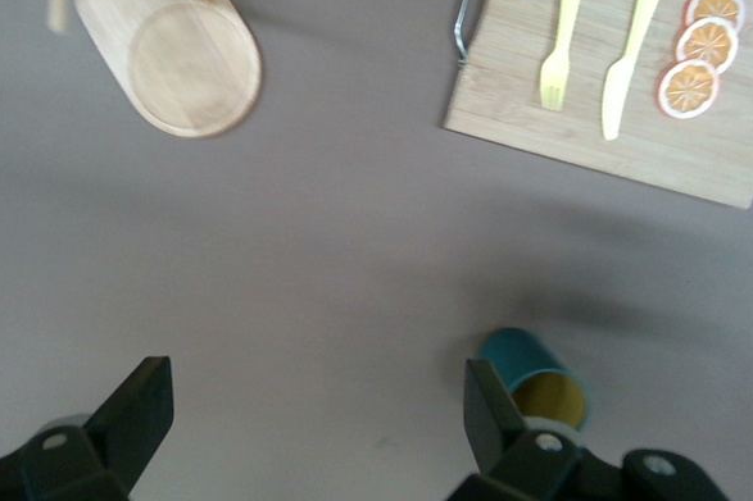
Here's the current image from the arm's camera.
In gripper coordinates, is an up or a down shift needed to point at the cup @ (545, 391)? Go down.
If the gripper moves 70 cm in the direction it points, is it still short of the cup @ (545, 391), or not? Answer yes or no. No
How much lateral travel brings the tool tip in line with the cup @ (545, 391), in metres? Estimate: 0.21 m right.
